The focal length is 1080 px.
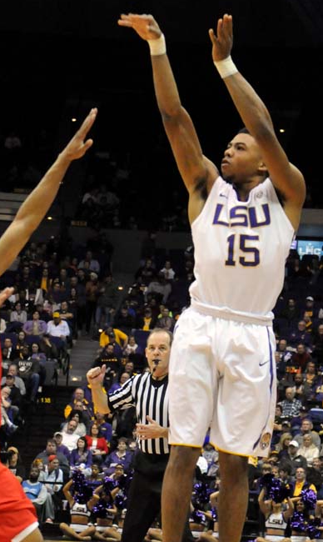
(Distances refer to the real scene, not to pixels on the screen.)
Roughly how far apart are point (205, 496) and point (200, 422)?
974 centimetres

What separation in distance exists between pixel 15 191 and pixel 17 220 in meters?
24.4

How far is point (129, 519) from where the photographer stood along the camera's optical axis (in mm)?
8165

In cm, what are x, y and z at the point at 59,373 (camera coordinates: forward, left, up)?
(2100, 197, -197)

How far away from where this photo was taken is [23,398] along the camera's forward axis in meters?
18.8

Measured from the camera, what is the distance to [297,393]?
17.9 meters

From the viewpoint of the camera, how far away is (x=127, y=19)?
17.7ft

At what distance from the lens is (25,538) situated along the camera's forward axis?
537 centimetres

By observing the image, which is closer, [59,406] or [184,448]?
[184,448]

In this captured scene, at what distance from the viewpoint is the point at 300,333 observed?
21.6 meters

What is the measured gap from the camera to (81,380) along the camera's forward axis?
21.4 m

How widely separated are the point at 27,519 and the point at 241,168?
80.2 inches

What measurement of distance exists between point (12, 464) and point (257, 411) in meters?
10.8

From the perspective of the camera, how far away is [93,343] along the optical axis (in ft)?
76.4

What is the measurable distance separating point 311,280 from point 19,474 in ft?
35.0

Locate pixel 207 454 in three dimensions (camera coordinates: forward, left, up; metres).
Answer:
(15.74, -0.67, -2.67)

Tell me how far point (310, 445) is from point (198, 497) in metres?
2.06

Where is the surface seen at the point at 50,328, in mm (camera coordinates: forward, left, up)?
(22010, 2252, -1173)

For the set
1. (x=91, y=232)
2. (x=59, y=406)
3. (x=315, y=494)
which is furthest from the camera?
(x=91, y=232)

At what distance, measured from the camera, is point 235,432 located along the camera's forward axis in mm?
5163

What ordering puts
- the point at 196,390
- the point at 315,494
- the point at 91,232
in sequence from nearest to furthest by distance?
1. the point at 196,390
2. the point at 315,494
3. the point at 91,232

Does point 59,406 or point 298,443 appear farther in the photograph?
point 59,406

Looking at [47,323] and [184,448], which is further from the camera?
[47,323]
